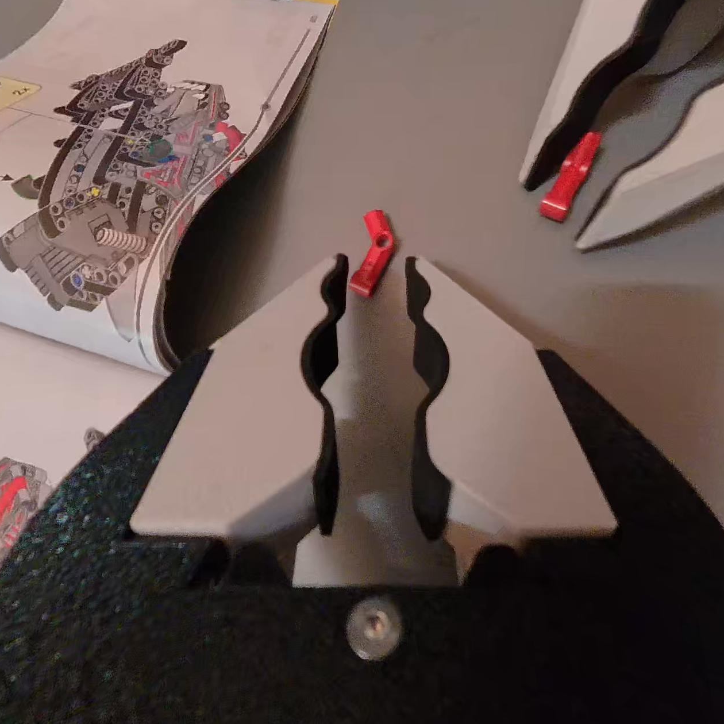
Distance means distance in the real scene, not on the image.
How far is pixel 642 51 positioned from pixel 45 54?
225 millimetres

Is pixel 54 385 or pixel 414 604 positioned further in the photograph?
pixel 54 385

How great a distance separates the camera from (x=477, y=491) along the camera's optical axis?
70 millimetres

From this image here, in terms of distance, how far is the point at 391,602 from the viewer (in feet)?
0.182

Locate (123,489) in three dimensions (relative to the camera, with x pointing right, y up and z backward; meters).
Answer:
(-0.035, -0.018, -0.072)

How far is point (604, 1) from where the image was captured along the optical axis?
112mm

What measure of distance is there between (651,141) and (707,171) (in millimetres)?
53

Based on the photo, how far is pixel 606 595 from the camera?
0.194 ft

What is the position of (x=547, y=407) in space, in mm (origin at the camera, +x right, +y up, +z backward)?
(33, -8, -83)

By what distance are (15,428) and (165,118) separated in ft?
0.403

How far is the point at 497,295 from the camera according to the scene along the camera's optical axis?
154 millimetres

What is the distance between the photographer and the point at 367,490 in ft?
0.512

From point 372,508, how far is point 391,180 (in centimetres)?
11.5

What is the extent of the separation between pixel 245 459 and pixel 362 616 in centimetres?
3.1

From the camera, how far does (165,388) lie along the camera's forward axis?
0.088m

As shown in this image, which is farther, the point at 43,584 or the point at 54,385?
the point at 54,385

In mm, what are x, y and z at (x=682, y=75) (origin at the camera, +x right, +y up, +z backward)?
(113, 101, -148)

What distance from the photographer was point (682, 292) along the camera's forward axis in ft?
0.469

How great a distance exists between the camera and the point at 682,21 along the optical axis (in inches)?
4.88
